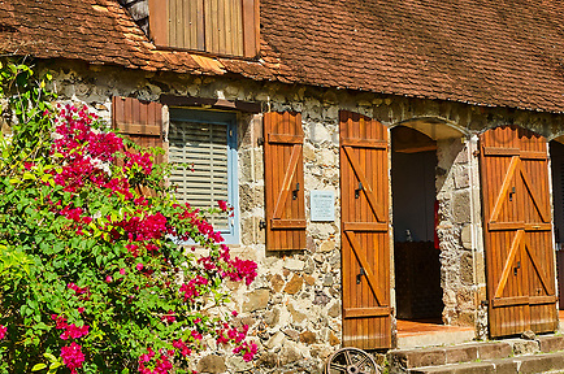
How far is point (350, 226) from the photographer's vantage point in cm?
910

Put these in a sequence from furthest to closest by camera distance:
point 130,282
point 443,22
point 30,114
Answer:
point 443,22
point 30,114
point 130,282

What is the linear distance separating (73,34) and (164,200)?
2397 millimetres

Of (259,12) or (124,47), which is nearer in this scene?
(124,47)

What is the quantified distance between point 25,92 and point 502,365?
5.98 m

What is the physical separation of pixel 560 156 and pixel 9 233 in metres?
10.1

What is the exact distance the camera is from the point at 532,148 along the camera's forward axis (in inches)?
432

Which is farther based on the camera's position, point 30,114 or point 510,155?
point 510,155

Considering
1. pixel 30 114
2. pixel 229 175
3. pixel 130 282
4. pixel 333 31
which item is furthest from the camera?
pixel 333 31

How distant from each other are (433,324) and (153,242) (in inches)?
263

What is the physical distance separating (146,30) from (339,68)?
2.22m

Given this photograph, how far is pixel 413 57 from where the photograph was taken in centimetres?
1040

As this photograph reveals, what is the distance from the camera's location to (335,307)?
9.00m

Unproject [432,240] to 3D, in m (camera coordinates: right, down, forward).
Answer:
(2.08, 0.74, 12.20)

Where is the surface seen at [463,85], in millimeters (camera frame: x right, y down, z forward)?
(2140, -1211, 10333)

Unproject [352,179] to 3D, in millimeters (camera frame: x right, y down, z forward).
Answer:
(738, -79, 9156)

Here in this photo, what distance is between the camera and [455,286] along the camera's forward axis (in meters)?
10.5

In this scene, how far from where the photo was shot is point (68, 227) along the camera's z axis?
199 inches

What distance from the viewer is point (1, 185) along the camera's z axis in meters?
5.15

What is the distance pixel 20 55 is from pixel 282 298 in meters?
3.42

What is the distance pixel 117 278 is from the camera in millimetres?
5023

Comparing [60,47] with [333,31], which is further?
[333,31]

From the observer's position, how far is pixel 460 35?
38.7 ft
